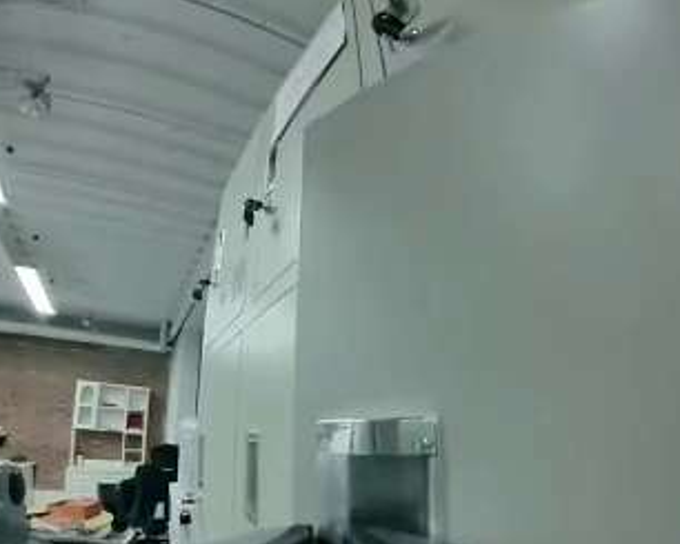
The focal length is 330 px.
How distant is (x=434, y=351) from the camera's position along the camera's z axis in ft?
0.35

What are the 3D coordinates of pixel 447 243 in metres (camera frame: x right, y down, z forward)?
(0.039, -0.011, 0.121)

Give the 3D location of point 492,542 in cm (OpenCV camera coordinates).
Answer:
(4.8, 7.8, 7.5)

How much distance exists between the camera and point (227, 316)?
55.3 centimetres

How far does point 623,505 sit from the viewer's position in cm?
5.8

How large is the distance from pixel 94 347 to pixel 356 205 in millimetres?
4918

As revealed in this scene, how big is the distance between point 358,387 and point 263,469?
0.868 ft

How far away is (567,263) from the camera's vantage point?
0.321ft

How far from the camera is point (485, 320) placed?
0.10 metres

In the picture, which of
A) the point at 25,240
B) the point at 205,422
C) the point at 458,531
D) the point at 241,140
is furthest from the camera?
the point at 25,240

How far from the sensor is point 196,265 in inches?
125.83

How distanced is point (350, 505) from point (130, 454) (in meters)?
4.71

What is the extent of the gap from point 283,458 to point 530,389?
25.7 centimetres

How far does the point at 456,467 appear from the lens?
90 millimetres

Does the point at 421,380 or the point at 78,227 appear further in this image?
the point at 78,227

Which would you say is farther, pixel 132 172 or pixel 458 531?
pixel 132 172

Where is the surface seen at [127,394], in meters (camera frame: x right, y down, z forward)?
(-2.753, 1.458, 3.654)

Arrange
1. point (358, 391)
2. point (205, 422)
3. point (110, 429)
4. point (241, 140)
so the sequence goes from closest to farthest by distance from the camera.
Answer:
point (358, 391) < point (205, 422) < point (241, 140) < point (110, 429)

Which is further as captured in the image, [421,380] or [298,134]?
[298,134]

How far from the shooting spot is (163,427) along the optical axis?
12.146ft

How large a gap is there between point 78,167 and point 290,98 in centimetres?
221.9

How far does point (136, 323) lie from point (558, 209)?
16.857 feet

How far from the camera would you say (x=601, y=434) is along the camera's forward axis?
71 mm
